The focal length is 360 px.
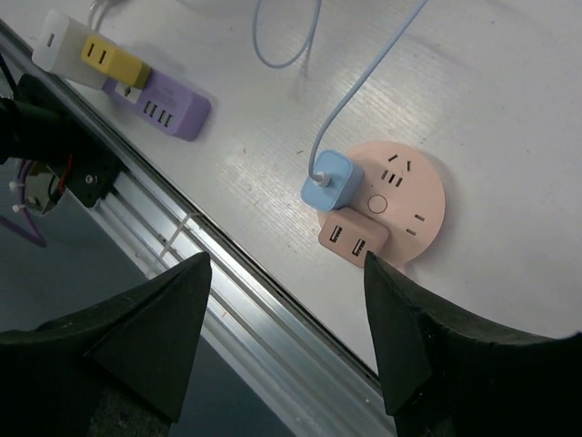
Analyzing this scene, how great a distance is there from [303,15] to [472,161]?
20.2 centimetres

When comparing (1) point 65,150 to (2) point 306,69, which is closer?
(2) point 306,69

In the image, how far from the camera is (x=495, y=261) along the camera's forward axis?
0.909ft

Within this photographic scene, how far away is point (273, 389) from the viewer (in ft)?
1.125

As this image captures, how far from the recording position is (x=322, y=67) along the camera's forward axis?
1.066ft

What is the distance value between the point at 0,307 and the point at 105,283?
19.8cm

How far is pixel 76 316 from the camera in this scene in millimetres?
83

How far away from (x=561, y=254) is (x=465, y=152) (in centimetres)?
10.3

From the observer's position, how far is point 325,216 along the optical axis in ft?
0.972

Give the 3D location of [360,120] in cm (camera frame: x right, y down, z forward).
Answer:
(5.5, -8.4, 31.3)

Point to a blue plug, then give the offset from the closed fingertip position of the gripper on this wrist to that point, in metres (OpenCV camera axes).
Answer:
[332,182], offset (0.029, -0.042, 0.100)

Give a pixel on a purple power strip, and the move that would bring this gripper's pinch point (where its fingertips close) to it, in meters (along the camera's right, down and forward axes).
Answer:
[168, 100], offset (-0.122, -0.132, 0.199)

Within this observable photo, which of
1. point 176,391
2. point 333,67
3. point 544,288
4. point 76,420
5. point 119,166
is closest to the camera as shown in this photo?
point 76,420

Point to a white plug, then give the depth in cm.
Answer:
[64, 41], 32.3 cm

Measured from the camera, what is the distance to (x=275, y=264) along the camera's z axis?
34.4cm

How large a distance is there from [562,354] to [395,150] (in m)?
0.249

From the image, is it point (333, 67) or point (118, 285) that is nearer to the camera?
point (333, 67)

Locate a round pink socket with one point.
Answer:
(410, 196)

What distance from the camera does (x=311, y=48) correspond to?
1.077ft

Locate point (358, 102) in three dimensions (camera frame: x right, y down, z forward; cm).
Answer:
(5.3, -10.0, 31.4)

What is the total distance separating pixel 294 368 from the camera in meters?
0.336
